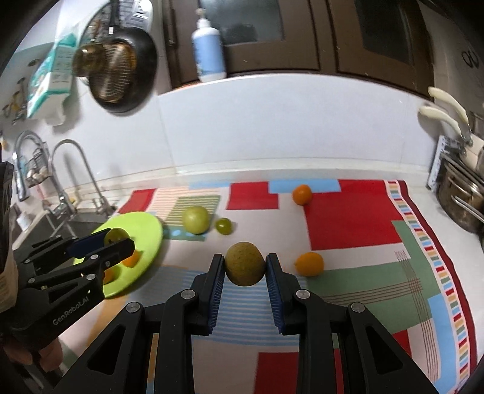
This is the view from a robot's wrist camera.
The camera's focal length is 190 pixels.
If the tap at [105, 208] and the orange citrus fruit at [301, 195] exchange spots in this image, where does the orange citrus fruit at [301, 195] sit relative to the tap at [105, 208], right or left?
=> Left.
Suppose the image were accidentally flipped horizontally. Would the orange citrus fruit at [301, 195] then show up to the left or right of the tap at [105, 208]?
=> Left.
